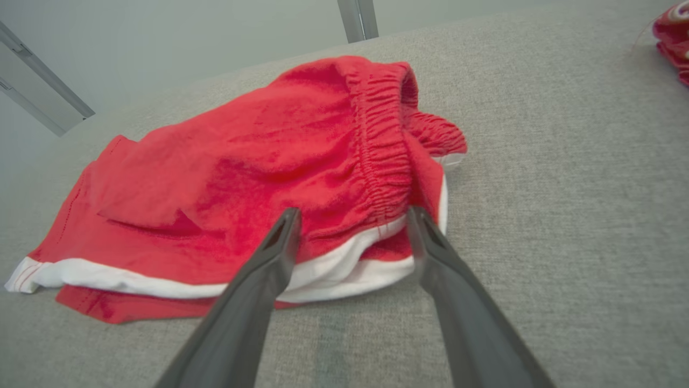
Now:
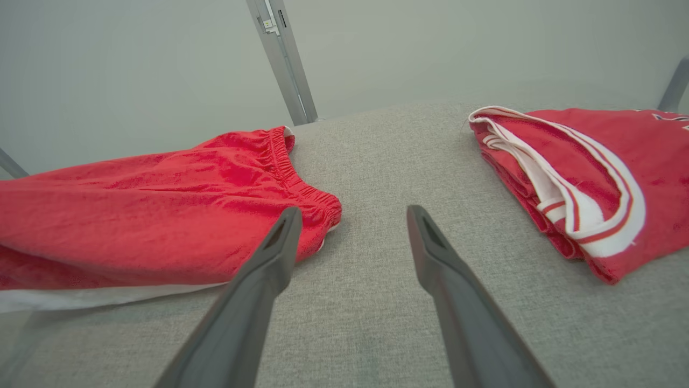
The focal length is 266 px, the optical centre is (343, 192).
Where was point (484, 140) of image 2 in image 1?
[686, 53]
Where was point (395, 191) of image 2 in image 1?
[540, 123]
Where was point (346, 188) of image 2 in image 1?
[455, 116]
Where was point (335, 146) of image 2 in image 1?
[428, 60]
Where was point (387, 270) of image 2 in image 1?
[547, 247]
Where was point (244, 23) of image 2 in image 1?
out of view
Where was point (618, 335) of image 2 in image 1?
out of view
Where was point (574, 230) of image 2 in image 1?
out of view
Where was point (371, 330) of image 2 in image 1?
[529, 342]
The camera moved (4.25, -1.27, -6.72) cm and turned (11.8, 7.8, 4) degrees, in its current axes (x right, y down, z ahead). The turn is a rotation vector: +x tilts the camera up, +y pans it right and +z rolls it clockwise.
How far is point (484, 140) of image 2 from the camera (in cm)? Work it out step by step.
Match in image 1: (686, 53)
Lens distortion: too large to triangulate
Estimated depth ~ 24.0 cm
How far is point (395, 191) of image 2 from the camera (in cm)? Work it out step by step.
Match in image 1: (540, 123)
Lens distortion: small
Corrected for the turn = (540, 123) rotated by (-11.8, -7.8, -4) degrees = (481, 172)
Shift in x = 481 - 395 = 86 px
Pixels from centre = 481 - 343 = 138 px
Depth = (focal length * move right - pixels from centre * move ahead) / shift = (266 * 4.25 - 138 * (-6.72)) / 86 = (1130.5 - (-927.36)) / 86 = 2057.86 / 86 = 23.9 cm
